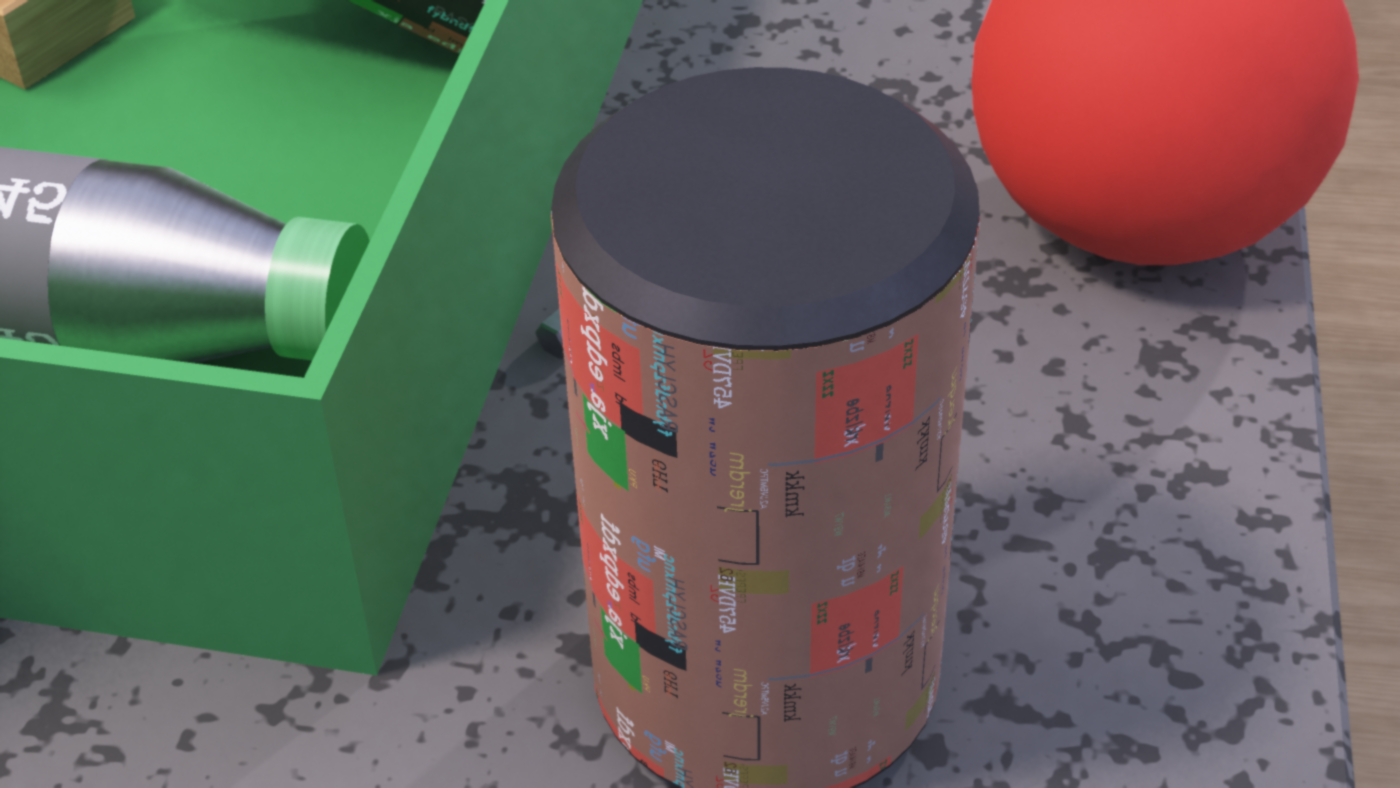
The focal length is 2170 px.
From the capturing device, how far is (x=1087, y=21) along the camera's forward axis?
452 millimetres

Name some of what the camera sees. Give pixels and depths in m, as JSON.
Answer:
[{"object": "can", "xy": [766, 419], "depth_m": 0.322}]

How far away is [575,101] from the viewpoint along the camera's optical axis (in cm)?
52.1

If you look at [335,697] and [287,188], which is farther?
[287,188]

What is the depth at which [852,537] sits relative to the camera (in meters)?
0.344

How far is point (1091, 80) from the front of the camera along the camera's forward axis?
0.451m

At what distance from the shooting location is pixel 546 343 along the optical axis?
18.94 inches

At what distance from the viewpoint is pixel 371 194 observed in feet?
1.707

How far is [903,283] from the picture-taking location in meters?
0.316

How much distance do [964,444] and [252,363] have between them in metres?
0.157

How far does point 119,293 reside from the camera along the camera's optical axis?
44.7 centimetres

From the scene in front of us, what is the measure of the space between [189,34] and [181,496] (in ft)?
0.699

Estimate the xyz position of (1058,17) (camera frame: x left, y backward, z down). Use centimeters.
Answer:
(-7.5, -45.7, -7.9)

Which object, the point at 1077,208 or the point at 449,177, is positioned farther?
the point at 1077,208

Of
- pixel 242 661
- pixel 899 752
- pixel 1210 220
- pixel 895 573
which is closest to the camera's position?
pixel 895 573

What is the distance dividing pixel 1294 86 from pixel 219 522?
0.769ft

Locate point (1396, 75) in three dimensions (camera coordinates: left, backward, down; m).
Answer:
(-0.558, -1.739, -0.255)

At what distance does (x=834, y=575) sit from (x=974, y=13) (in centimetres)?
26.4
